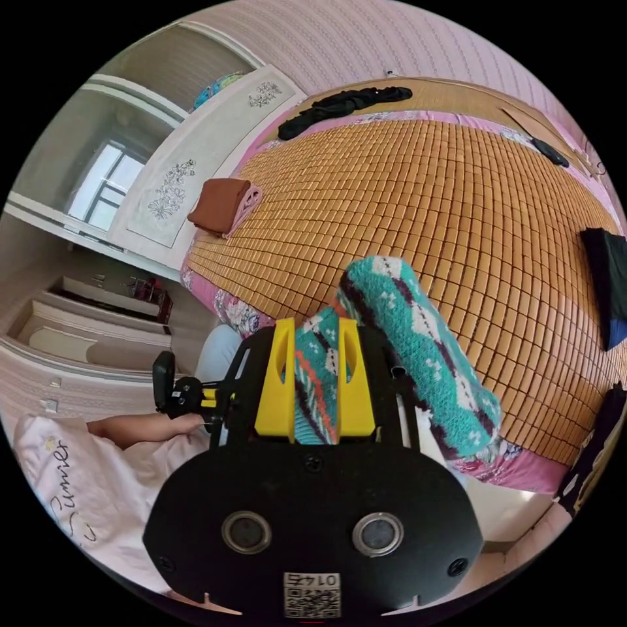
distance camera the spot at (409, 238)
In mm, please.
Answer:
about 351 mm
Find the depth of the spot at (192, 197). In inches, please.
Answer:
about 36.9 in
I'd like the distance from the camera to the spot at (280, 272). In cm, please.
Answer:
about 51.3 cm
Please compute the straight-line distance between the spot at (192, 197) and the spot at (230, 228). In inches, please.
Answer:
about 26.5 in
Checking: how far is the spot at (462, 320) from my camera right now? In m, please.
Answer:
about 0.271 m
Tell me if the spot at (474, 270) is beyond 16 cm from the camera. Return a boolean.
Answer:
true
